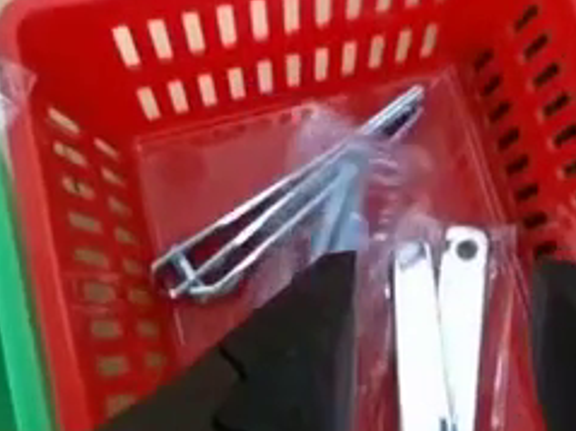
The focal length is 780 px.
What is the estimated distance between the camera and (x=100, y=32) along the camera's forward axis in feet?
0.519

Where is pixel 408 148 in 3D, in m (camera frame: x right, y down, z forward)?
(0.031, -0.017, 0.197)

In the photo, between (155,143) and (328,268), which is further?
(155,143)

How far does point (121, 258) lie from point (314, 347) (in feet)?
0.345

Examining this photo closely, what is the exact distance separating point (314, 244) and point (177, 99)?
0.158ft

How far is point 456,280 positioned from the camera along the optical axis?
19.0 centimetres

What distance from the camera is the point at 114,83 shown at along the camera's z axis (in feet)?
0.572

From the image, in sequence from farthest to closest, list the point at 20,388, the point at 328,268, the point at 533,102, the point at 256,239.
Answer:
the point at 256,239
the point at 533,102
the point at 20,388
the point at 328,268

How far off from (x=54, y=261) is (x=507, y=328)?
10.8 cm

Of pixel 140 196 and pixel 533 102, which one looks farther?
pixel 140 196

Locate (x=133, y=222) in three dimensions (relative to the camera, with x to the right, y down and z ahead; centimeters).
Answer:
(-3.6, 0.1, 19.1)

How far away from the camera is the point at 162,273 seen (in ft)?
0.630

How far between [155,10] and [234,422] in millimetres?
112

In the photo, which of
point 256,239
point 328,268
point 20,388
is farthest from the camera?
point 256,239

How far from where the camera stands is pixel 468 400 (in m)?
0.184

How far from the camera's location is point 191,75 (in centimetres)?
18.0

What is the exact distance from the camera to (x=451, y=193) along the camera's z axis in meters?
0.196

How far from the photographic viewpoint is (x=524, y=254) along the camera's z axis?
191 mm

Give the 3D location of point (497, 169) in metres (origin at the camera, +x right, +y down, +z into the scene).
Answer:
(0.054, -0.012, 0.195)

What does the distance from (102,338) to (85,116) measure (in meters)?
0.051

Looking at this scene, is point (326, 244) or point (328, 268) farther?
point (326, 244)

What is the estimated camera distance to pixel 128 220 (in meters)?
0.188

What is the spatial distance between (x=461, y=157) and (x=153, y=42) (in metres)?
0.082
